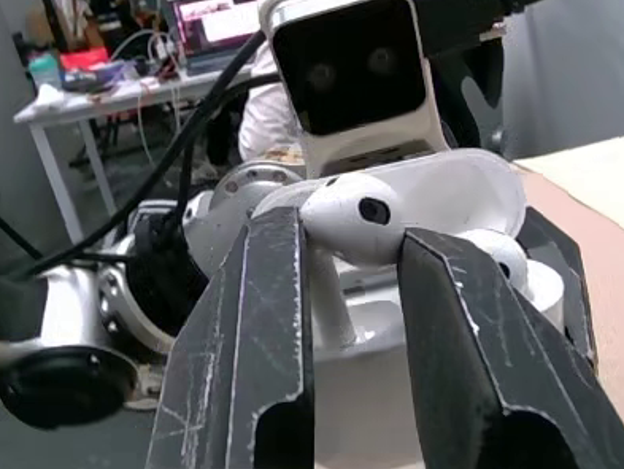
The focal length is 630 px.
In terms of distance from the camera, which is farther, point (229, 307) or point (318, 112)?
point (318, 112)

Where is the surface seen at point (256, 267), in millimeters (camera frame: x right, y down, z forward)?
(-7, 4, 79)

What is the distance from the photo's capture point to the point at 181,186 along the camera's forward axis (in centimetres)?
28.5

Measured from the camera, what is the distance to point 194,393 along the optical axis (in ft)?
0.205

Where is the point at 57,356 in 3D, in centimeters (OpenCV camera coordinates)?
(-12.1, 5.8, 29.7)

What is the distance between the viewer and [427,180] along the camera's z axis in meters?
0.126

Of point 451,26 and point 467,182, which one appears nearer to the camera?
point 467,182

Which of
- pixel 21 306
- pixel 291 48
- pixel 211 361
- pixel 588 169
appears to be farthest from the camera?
pixel 588 169

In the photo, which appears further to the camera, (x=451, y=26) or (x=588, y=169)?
(x=588, y=169)

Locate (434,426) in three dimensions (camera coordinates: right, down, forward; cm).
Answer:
(1.5, 2.4, 8.0)

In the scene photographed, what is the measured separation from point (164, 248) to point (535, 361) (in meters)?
0.244

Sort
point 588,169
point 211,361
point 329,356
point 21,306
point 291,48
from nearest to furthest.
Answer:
point 211,361 < point 329,356 < point 291,48 < point 21,306 < point 588,169

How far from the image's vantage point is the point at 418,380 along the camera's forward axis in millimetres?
88

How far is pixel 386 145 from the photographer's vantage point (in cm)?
19.5

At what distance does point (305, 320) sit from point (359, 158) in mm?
134

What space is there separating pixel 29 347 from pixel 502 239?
0.254 metres

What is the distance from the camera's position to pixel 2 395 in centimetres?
30.4

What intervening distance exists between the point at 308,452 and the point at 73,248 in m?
0.278

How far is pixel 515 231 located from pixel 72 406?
0.858 feet

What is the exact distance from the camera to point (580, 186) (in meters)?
0.646

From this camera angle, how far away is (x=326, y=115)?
189 millimetres

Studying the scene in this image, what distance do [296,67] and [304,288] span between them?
11.8 centimetres

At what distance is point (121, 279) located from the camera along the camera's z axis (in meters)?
0.303
